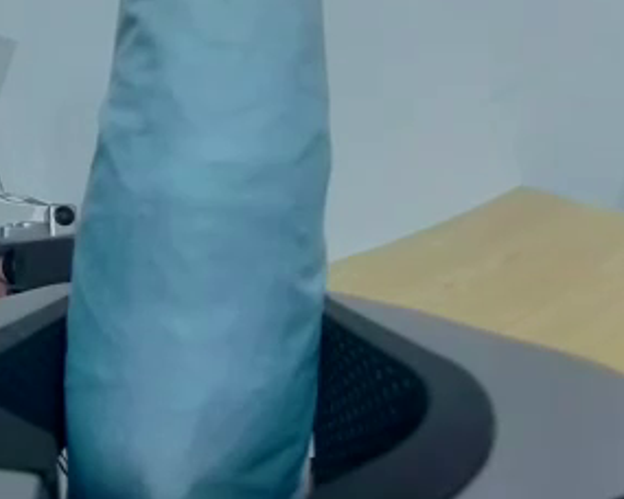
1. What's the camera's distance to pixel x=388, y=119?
77 cm
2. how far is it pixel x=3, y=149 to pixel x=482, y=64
138 cm
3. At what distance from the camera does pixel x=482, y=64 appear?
75 cm
